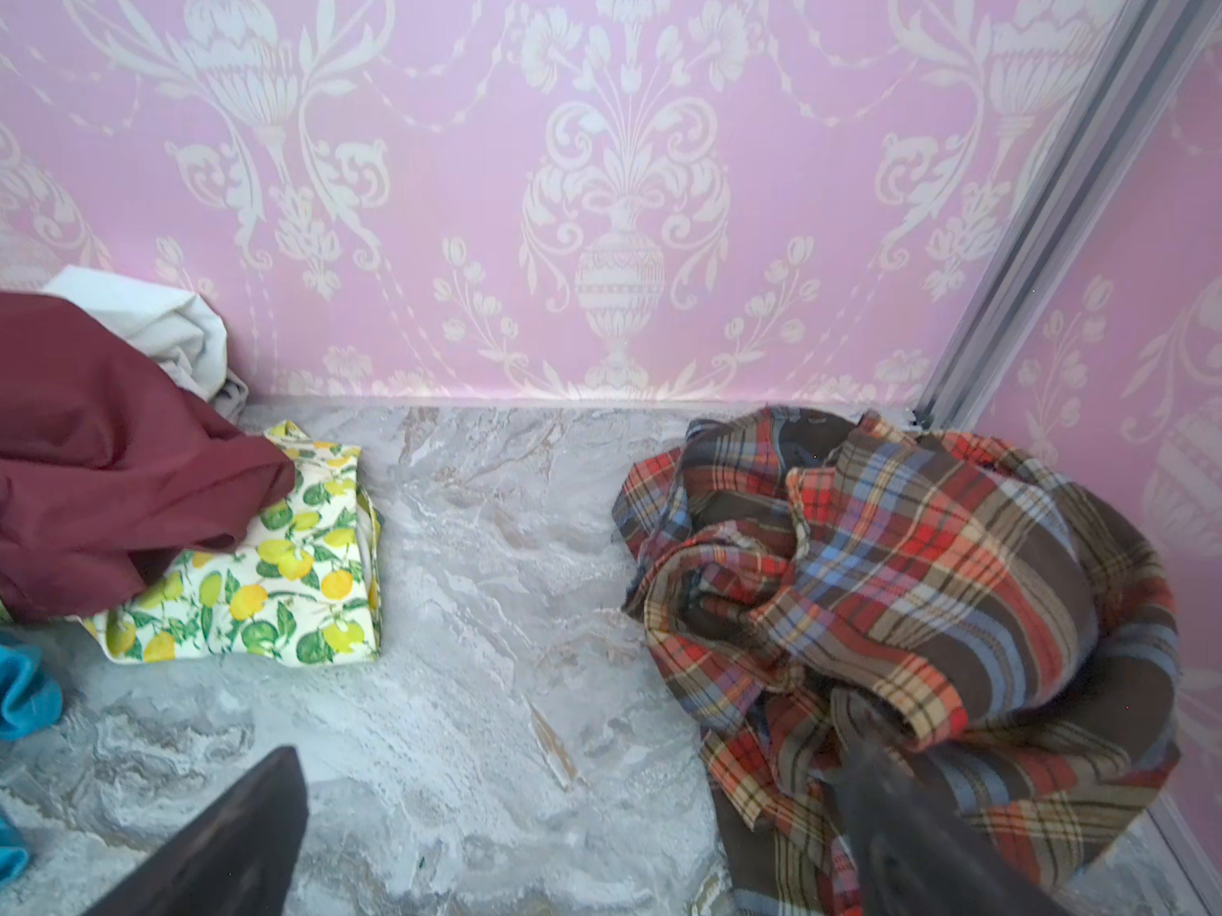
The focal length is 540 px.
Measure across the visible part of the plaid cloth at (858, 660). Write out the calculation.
Physical size ≈ 25.1 cm
Edge pixels: (698, 722), (1152, 549)
Apparent size = √((1152 − 698)² + (722 − 549)²) = 486 px
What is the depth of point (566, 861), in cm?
28.5
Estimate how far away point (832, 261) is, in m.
0.46
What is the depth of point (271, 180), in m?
0.44
